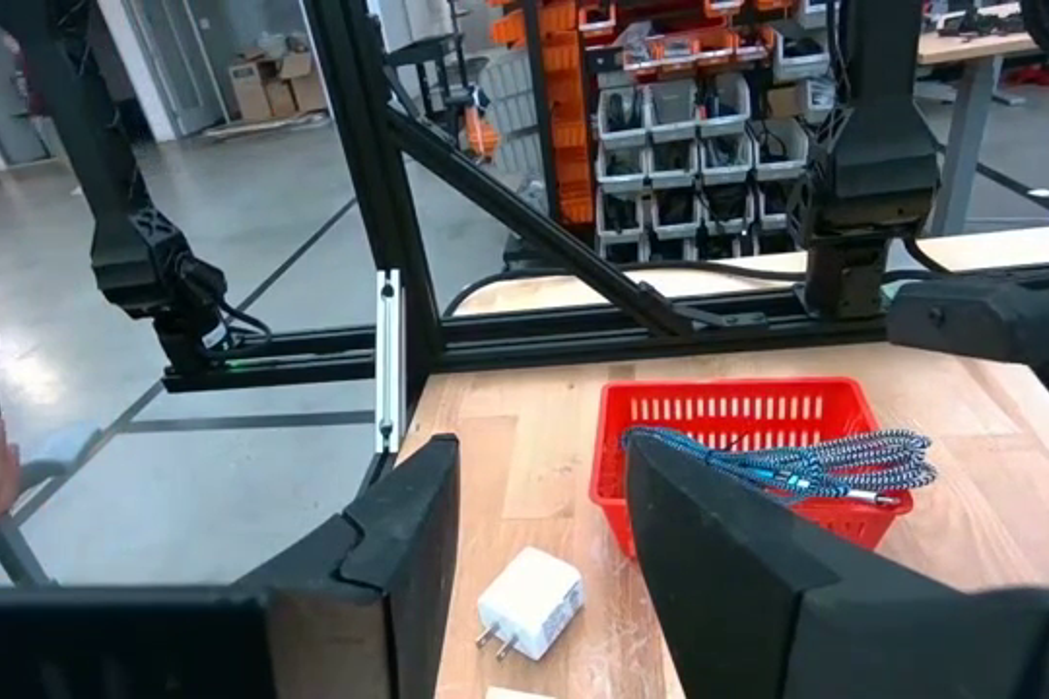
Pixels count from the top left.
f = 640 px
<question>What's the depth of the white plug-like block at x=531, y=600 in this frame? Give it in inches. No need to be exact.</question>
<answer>approximately 13 in</answer>
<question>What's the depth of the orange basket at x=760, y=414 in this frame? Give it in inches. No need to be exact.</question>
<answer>approximately 16 in</answer>
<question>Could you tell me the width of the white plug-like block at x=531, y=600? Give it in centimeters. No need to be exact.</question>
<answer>approximately 4 cm</answer>
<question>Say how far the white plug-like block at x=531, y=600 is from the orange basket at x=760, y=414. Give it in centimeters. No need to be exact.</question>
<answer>approximately 19 cm</answer>
